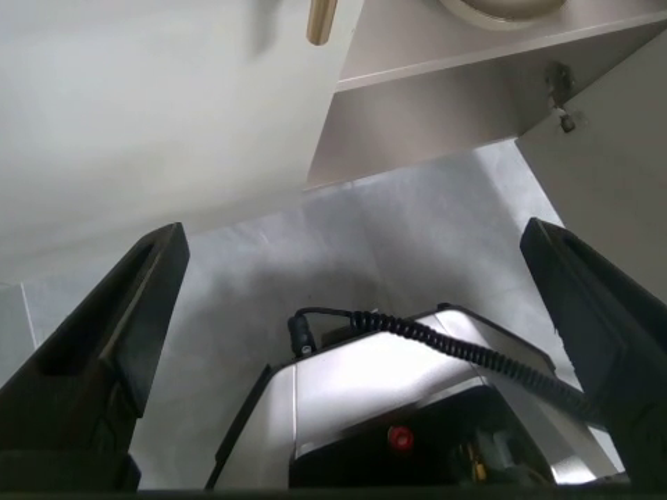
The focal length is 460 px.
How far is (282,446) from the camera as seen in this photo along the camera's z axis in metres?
0.51

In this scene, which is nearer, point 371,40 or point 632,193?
point 371,40

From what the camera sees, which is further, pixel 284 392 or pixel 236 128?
pixel 284 392

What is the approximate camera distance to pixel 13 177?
241 mm

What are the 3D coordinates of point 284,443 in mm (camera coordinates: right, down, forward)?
(-57, 223, 513)

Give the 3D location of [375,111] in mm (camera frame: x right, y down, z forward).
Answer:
(61, -199, 649)

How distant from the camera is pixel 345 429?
522 millimetres

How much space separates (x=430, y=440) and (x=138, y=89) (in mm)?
476

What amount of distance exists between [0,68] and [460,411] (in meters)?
0.52

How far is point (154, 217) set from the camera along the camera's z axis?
1.307 ft

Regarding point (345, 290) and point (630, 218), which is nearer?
point (630, 218)

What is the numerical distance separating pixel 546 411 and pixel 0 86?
0.57 m

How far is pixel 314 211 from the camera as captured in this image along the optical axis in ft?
2.40

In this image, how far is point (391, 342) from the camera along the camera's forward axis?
0.52 metres

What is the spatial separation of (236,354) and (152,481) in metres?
0.22

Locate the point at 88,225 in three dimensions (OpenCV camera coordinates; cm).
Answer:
(-19.8, -2.0, 35.7)

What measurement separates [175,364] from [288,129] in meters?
0.48

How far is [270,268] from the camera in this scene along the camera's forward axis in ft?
2.32

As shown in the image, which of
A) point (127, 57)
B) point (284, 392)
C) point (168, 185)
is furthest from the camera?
point (284, 392)

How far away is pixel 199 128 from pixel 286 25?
9.2 centimetres

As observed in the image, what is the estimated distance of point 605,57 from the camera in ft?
1.65

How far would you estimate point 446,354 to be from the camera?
1.717 ft

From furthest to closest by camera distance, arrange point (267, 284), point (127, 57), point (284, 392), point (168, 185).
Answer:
1. point (267, 284)
2. point (284, 392)
3. point (168, 185)
4. point (127, 57)
